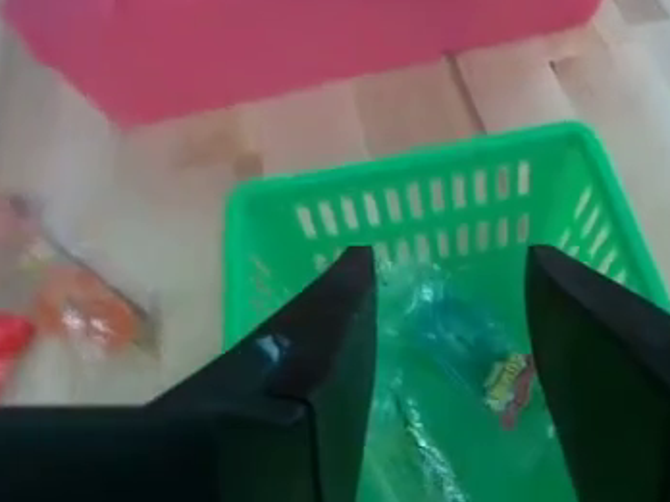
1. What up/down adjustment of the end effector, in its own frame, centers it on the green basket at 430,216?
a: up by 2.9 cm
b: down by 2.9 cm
b
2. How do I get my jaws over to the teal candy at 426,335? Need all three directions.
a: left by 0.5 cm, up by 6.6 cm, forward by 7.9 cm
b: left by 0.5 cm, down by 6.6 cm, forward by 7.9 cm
b
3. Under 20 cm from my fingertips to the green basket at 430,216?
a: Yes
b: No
a
